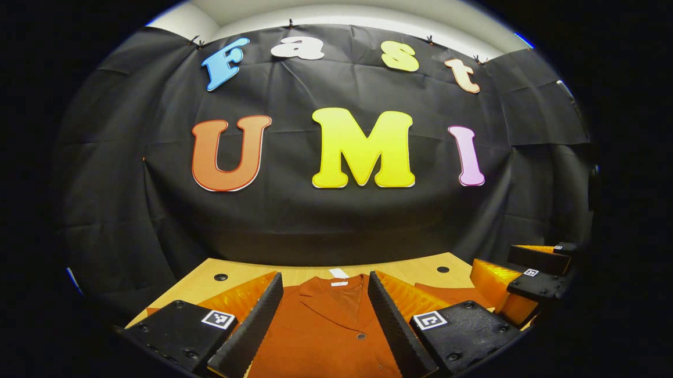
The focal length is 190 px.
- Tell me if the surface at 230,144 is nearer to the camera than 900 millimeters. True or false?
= true
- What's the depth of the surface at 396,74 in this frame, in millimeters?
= 594
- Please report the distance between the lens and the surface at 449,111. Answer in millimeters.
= 604
